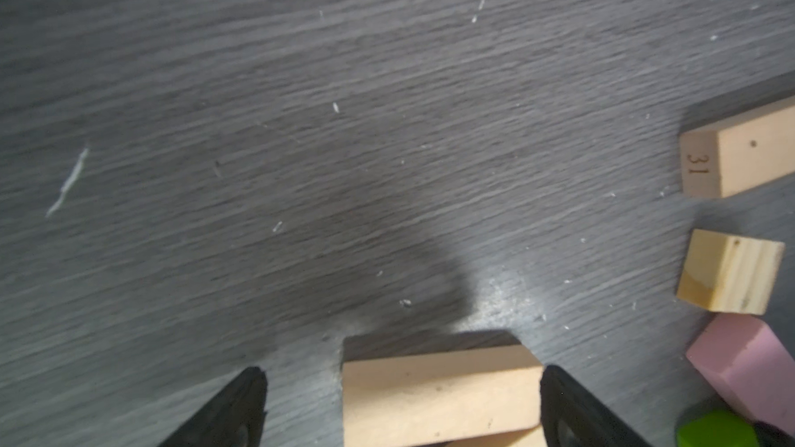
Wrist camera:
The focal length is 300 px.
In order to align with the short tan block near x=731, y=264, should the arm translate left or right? Right
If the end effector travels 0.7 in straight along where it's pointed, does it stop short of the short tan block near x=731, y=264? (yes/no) Yes
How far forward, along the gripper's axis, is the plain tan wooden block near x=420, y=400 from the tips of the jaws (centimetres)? About 0.6 cm
